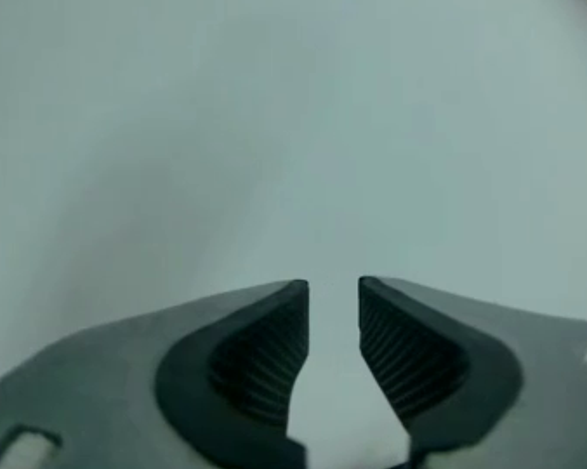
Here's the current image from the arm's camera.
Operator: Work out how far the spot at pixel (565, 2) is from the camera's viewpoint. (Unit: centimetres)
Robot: That's 47.3 centimetres.
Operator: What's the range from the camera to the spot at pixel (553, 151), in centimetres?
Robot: It's 46.8 centimetres away.
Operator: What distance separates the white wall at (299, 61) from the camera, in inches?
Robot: The camera is 14.1 inches from the white wall at (299, 61).
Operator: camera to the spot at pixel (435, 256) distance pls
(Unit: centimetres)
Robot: That's 42.3 centimetres.
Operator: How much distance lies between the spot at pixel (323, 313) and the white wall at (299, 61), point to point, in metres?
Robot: 0.394 metres
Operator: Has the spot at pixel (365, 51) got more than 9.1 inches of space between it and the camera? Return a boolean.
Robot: True
